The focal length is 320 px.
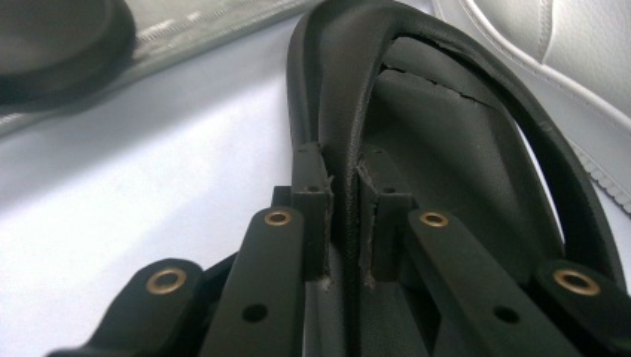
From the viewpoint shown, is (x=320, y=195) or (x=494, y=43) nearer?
(x=320, y=195)

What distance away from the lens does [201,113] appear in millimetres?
174

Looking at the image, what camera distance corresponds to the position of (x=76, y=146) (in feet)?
0.518

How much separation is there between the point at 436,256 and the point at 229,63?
0.566 ft

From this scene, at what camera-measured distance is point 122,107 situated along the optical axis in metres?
0.172

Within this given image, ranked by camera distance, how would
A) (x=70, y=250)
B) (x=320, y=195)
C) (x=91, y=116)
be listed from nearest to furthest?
(x=320, y=195), (x=70, y=250), (x=91, y=116)

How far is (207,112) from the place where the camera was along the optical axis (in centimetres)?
17.5

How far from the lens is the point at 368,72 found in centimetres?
10.3

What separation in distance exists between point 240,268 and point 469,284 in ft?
0.137

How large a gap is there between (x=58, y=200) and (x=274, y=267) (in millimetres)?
136

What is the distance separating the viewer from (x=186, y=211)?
0.146 meters

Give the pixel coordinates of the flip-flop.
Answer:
(448, 142)

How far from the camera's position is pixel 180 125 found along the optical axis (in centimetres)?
16.9

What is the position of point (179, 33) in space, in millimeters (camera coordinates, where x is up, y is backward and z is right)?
(88, -195, -82)

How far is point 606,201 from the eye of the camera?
0.548 ft

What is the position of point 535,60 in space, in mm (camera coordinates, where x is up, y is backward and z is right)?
(62, -169, 117)

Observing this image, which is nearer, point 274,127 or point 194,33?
point 274,127

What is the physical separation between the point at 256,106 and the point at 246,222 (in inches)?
2.70
